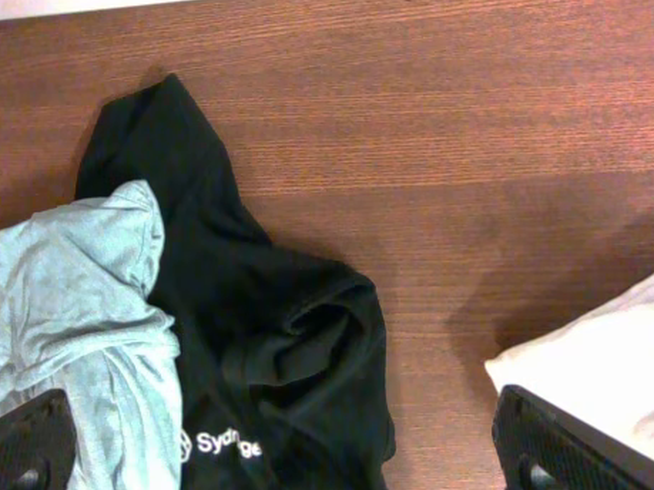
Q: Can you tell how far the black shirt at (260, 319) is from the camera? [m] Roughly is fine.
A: Approx. 0.29m
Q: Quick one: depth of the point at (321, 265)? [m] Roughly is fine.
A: Approx. 0.31m
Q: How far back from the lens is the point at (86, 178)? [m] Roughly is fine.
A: Approx. 0.31m
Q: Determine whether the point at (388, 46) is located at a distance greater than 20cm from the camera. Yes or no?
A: Yes
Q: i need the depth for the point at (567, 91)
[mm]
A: Approx. 326mm
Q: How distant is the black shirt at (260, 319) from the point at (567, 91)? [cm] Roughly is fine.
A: Approx. 26cm
